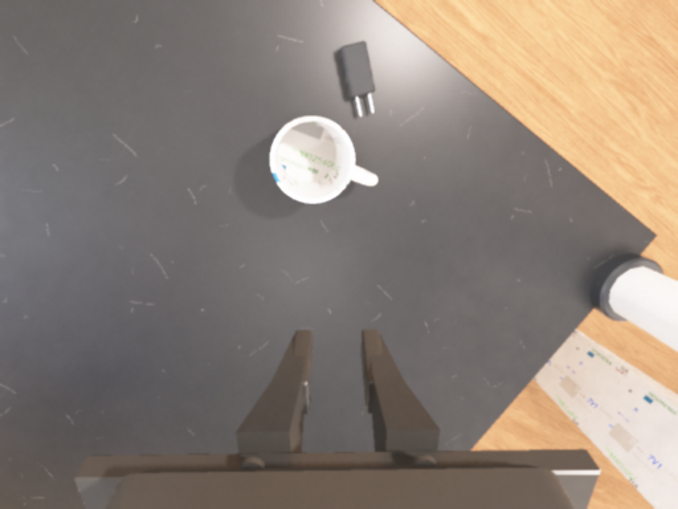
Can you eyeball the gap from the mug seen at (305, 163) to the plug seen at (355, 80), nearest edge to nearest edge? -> 3.0 centimeters
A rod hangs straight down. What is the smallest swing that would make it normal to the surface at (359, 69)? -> 0°
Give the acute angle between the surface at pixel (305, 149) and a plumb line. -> 90°
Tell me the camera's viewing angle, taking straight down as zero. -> 21°
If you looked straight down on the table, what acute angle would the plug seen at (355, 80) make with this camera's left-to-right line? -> 76°
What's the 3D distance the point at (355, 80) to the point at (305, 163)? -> 9.4 centimeters
